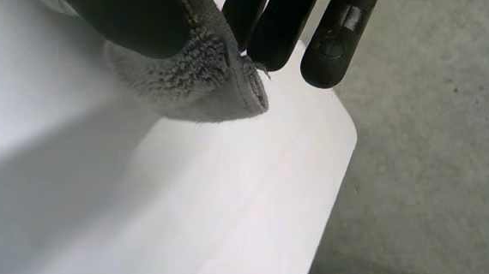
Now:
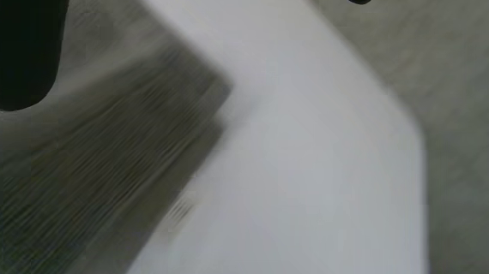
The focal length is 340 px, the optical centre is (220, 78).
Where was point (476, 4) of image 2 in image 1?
[413, 35]
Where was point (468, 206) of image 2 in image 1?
[391, 193]
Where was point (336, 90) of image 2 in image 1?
[294, 86]
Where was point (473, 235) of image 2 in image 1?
[392, 217]
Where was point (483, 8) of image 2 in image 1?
[417, 39]
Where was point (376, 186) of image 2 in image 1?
[307, 159]
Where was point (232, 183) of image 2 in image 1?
[199, 135]
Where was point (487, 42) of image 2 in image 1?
[418, 65]
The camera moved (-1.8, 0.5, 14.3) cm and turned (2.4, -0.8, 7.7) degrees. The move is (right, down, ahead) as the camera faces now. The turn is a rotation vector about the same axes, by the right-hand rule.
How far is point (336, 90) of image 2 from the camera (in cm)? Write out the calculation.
In image 1: (294, 86)
Lens distortion: small
Corrected for the turn = (294, 86) rotated by (-2.4, 0.8, -7.7) degrees = (300, 90)
Parallax in x = 300 − 336 = -36 px
Pixels from centre = 300 − 220 = 80 px
Depth = (focal length × move right − pixels from centre × move ahead) ÷ parallax = (340 × (-1.8) − 80 × 14.3) ÷ (-36) = (-612 − 1144) ÷ (-36) = -1756 ÷ (-36) = 48.8 cm
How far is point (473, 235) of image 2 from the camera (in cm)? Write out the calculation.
In image 1: (392, 217)
Lens distortion: small
Corrected for the turn = (392, 217) rotated by (-2.4, 0.8, -7.7) degrees = (419, 210)
Parallax in x = 419 − 473 = -54 px
Pixels from centre = 419 − 220 = 199 px
Depth = (focal length × move right − pixels from centre × move ahead) ÷ parallax = (340 × (-1.8) − 199 × 14.3) ÷ (-54) = (-612 − 2845.7) ÷ (-54) = -3457.7 ÷ (-54) = 64.0 cm
